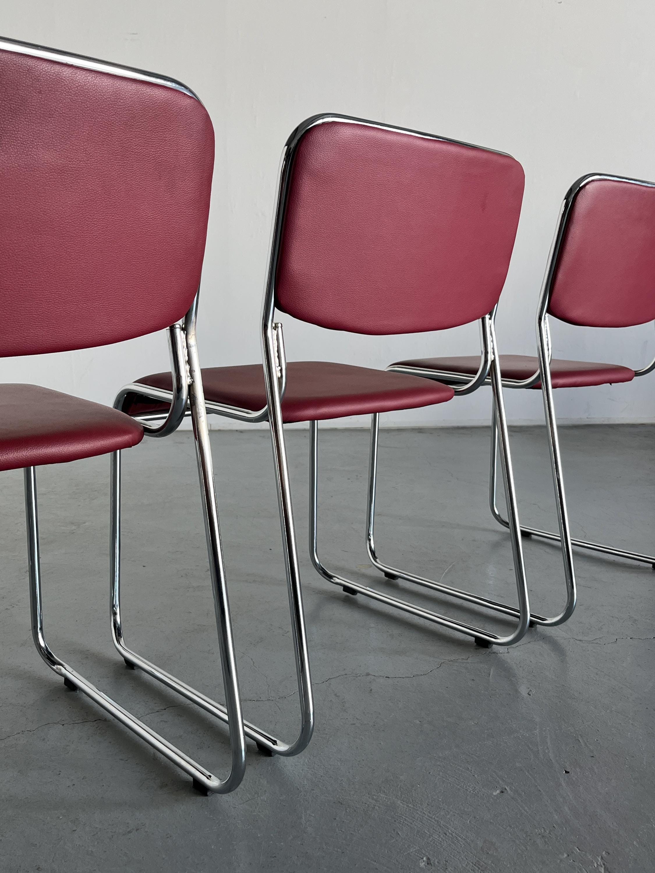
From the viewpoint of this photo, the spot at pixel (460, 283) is 163 centimetres away.
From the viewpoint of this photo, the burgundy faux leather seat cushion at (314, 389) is 162 centimetres away.
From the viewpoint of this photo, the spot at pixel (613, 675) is 166 centimetres away.
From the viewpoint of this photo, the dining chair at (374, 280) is 153 centimetres away.
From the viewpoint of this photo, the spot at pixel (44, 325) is 121 centimetres away.
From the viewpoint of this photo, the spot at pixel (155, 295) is 129 centimetres away.
